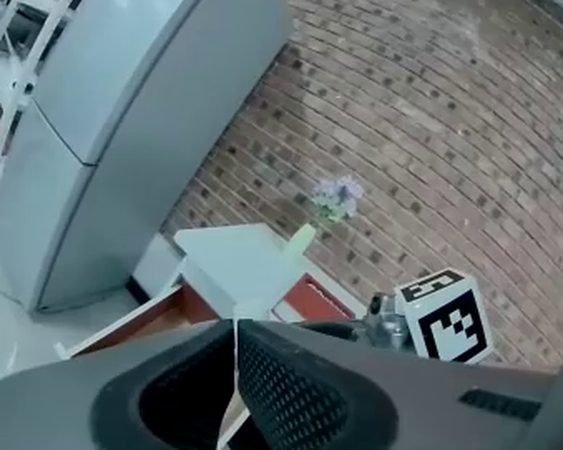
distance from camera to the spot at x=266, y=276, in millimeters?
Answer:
About 624 millimeters.
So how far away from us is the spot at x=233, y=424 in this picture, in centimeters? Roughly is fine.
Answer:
Roughly 43 centimeters from the viewpoint.
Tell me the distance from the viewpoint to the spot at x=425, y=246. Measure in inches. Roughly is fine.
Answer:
Roughly 38 inches from the viewpoint.
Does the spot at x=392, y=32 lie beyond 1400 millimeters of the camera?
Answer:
Nope.
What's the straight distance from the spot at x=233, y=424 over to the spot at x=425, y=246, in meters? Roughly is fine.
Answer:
They're about 0.91 meters apart.
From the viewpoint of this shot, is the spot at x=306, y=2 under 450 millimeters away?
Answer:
Nope.
